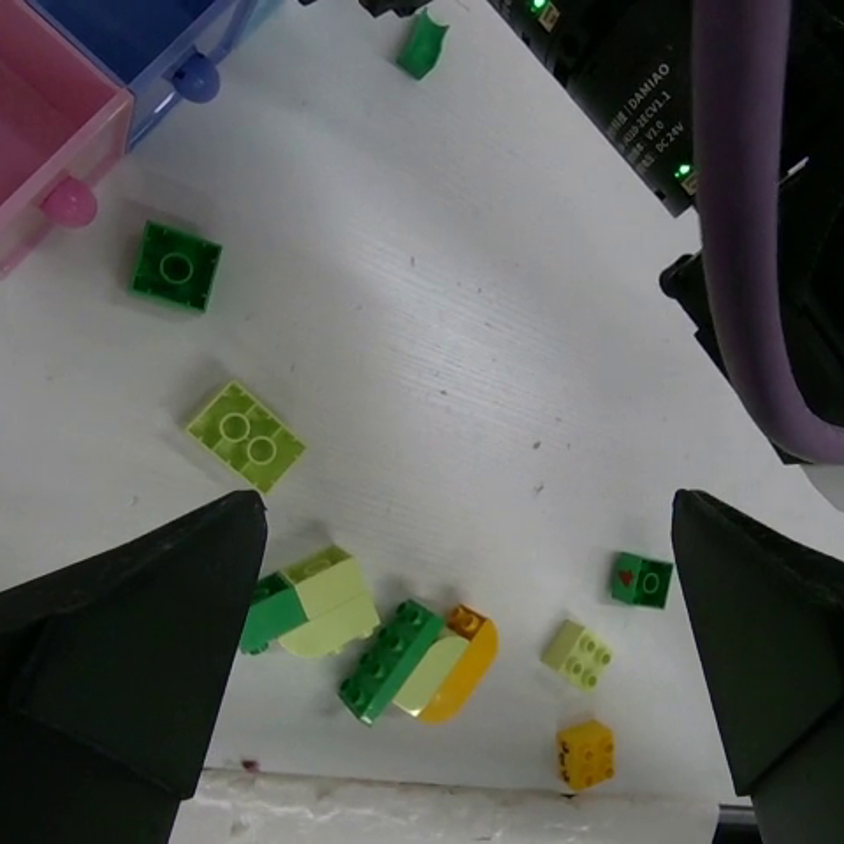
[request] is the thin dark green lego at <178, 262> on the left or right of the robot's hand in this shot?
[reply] left
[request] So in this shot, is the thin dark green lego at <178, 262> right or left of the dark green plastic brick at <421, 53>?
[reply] left
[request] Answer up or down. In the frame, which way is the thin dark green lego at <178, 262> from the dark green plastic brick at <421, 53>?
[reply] down
